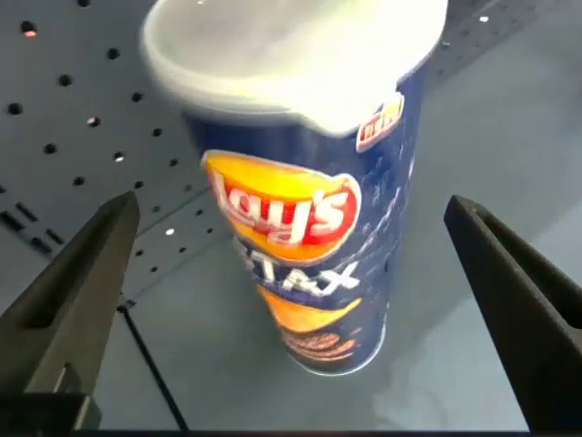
The z-distance from the camera to point (x=79, y=344) is 7.8 cm.
The distance from point (x=101, y=46) to point (x=492, y=145) is 29.0 cm.
For point (x=492, y=145) versus point (x=101, y=46), closer to the camera is point (x=101, y=46).
The distance of point (x=352, y=234) from point (x=64, y=355) is about 7.5 cm.
Point (x=568, y=253) appears at a camera distance of 26.5 cm.
